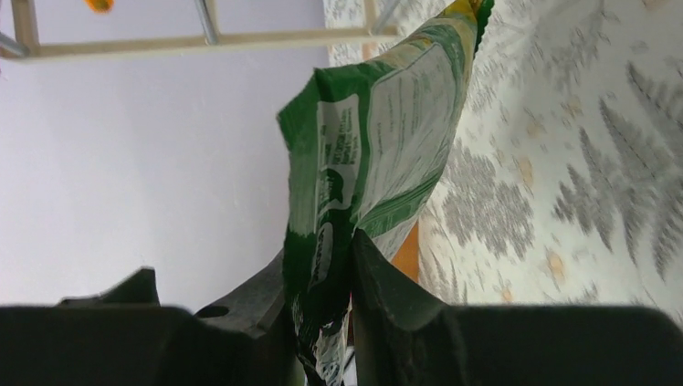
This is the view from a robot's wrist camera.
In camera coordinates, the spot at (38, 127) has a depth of 70 centimetres.
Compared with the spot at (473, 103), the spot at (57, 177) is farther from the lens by 42 centimetres.
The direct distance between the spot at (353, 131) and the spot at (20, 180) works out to 84 centimetres.
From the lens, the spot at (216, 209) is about 79 centimetres away.
